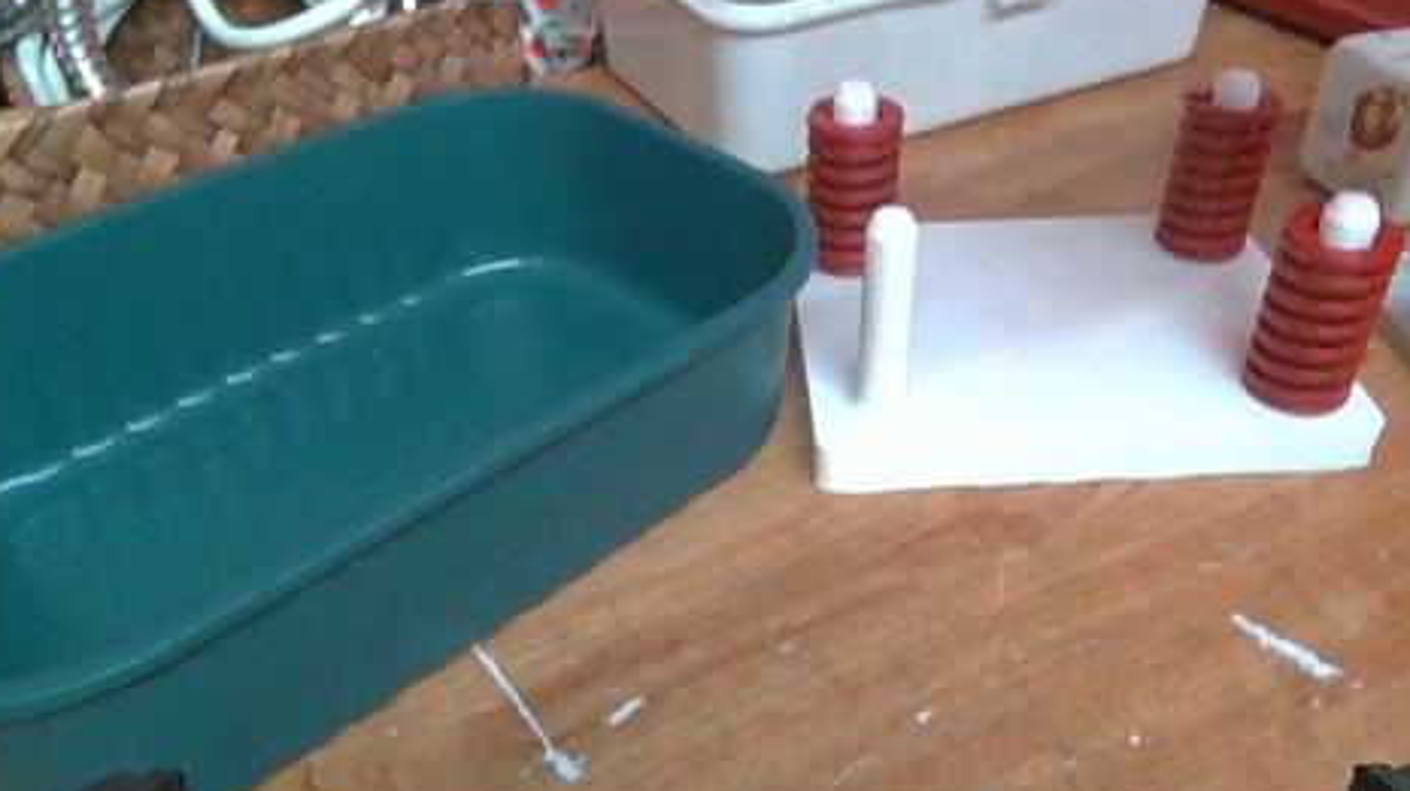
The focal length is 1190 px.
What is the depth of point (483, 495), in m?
0.249
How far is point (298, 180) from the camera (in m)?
0.355
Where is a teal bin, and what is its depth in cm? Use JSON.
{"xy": [168, 480], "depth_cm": 32.9}
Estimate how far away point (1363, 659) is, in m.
0.280
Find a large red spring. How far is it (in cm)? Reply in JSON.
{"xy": [853, 125], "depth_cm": 35.9}
